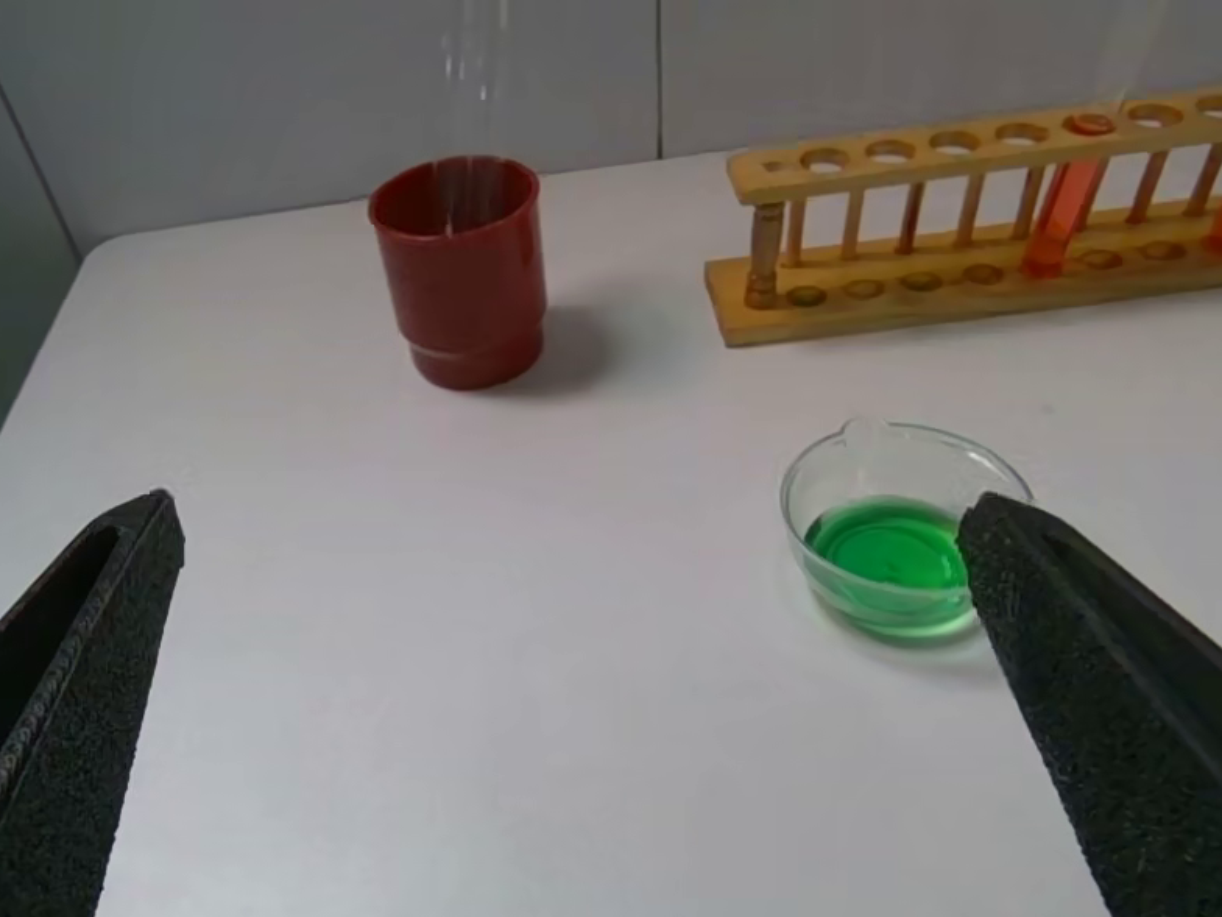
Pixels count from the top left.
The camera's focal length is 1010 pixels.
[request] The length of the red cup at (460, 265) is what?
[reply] 117 millimetres
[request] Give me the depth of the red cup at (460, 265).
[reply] 459 millimetres
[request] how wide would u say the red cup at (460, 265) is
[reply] 75 millimetres
